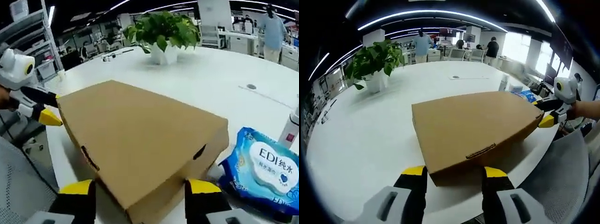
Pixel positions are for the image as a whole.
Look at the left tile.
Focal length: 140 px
Which one's nearer, point (x=189, y=55) or point (x=210, y=133)?
point (x=210, y=133)

What depth does the camera see point (x=217, y=64) at in millimeters? Roughly is fine. Leave out the unit.
617

Say the depth of point (x=195, y=98). [millimeters] Roughly is fine. Leave out the unit.
382

What's the distance between point (x=73, y=26) and point (x=210, y=133) in millimeters? Roughly is fine. Leave out the unit.
7243

How far away from the viewer does point (x=73, y=26) sit in millimeters? Roughly is fine. Leave out the unit.
4970

What is the direct line distance between point (x=218, y=125) and point (x=217, y=64) in millimeters? Roughly is fine. Leave out the unit.
601

Determine whether point (x=218, y=125) is located at a distance greater than 90 mm from the camera. (yes/no)
yes

